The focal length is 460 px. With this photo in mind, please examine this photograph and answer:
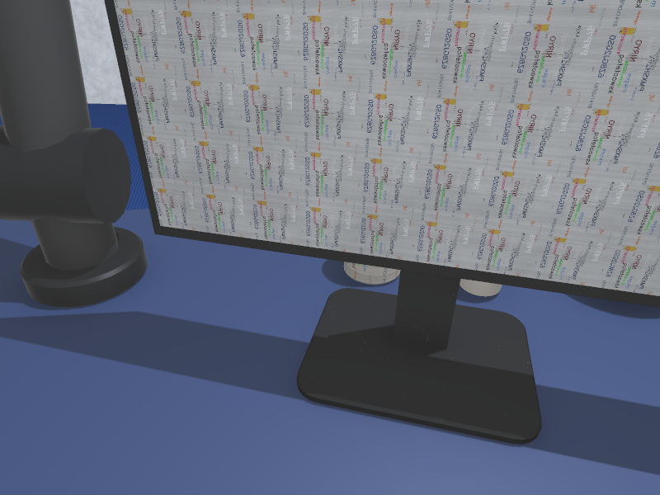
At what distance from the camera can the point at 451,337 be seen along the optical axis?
48.0cm

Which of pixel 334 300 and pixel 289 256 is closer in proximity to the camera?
pixel 334 300

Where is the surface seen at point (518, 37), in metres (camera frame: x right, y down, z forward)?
(0.125, -0.139, 0.303)

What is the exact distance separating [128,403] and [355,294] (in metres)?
0.262

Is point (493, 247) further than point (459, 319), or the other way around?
point (459, 319)

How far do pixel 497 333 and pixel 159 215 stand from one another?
1.208 ft

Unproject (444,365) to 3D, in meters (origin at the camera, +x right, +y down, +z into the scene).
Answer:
(0.111, 0.115, 0.446)

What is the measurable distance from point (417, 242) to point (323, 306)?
17.7cm

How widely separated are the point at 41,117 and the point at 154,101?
0.151 m

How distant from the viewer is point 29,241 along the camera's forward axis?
0.653m

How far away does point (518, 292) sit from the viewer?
56.5 cm

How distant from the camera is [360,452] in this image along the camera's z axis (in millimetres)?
376

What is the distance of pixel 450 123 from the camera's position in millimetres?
341

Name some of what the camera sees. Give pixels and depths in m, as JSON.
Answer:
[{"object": "monitor", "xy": [410, 172], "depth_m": 0.368}]

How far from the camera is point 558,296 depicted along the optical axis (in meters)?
0.559

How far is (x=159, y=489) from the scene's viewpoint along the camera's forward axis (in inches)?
13.68

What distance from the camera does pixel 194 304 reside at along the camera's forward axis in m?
0.536

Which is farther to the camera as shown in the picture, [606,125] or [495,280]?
[495,280]
